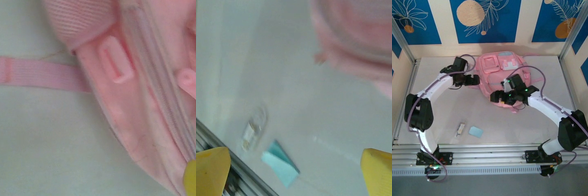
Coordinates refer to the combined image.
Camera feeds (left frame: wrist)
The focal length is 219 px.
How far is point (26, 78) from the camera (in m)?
0.21
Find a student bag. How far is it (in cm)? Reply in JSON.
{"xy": [158, 69], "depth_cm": 15.4}
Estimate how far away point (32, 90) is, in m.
0.21
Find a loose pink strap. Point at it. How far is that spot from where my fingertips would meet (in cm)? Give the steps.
Where the fingertips would meet: at (73, 172), depth ≈ 9.4 cm
Loose pink strap: at (37, 75), depth ≈ 21.4 cm
Ahead = object depth - fingertip depth = 21.4 - 9.4 = 12.0 cm
Right of the fingertips ≈ -3.3 cm
Down from the fingertips ≈ -5.0 cm
Straight-line distance = √(ahead² + right² + down²) = √(12.0² + (-3.3)² + (-5.0)²) = 13.4 cm
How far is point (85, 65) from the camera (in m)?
0.19
